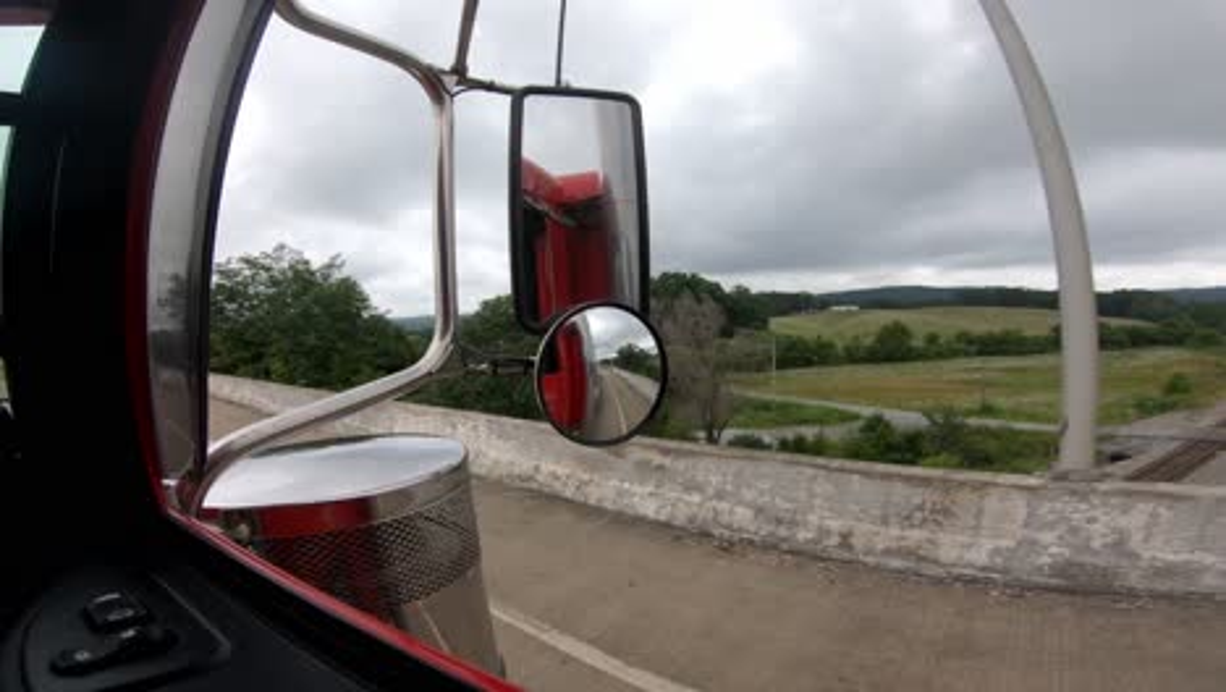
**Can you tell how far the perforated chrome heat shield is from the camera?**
135 cm

